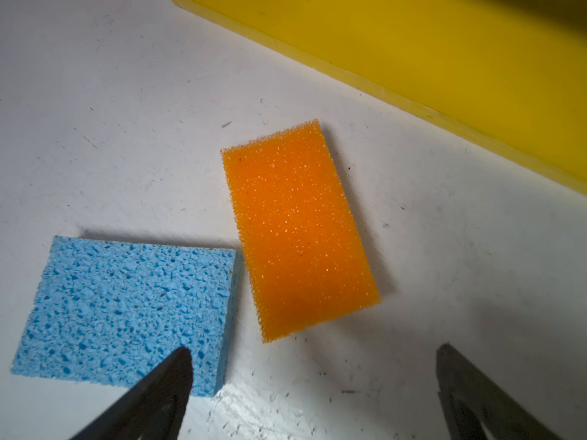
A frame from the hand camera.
(1) Were the orange-topped sponge seen at x=311, y=277 and the light blue sponge seen at x=128, y=301 swapped, would the camera then see the light blue sponge seen at x=128, y=301 to the left or right of the orange-topped sponge seen at x=311, y=277?
A. right
B. left
Solution: A
(2) Which direction of camera yaw, right or left, would take the light blue sponge seen at x=128, y=301 farther from the middle of the image?
A. left
B. right
Solution: B
